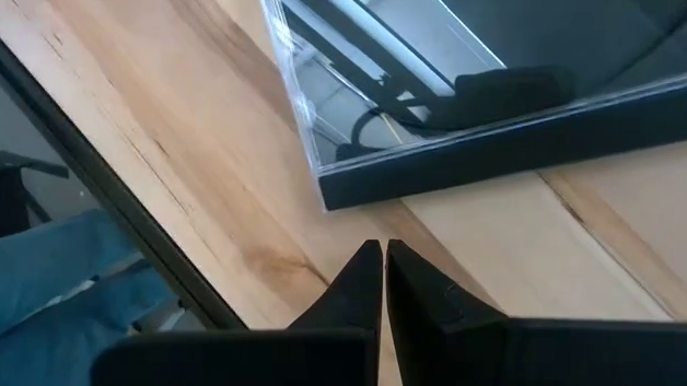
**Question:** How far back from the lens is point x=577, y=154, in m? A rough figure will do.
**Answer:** In camera coordinates, point x=577, y=154 has a depth of 0.09 meters.

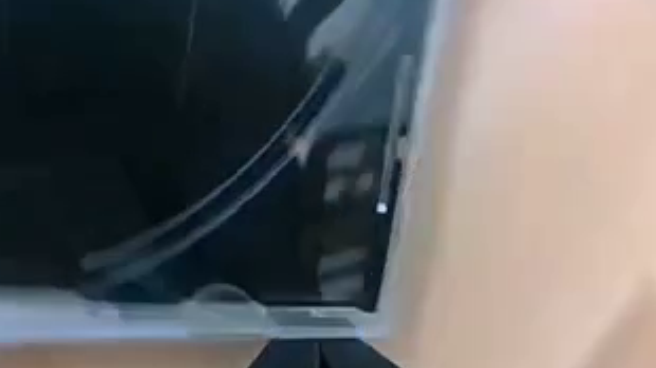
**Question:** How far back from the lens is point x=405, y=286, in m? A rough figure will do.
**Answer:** In camera coordinates, point x=405, y=286 has a depth of 0.09 meters.

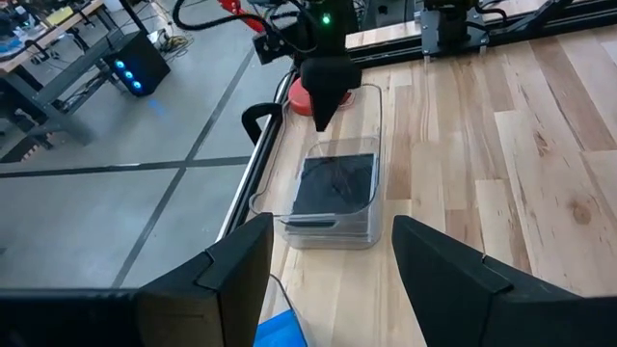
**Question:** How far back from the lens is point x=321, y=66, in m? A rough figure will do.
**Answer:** In camera coordinates, point x=321, y=66 has a depth of 0.32 meters.

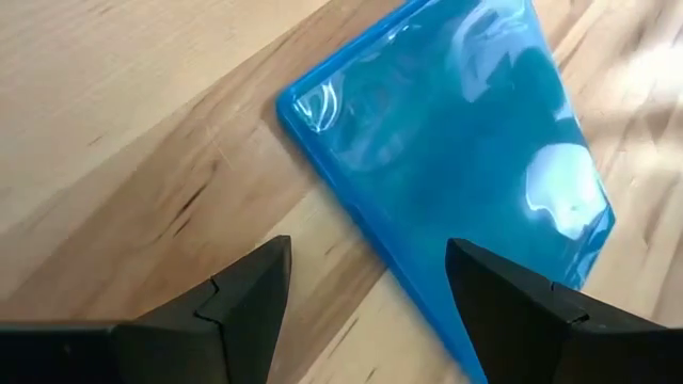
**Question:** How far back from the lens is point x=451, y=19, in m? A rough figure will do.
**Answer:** In camera coordinates, point x=451, y=19 has a depth of 0.14 meters.

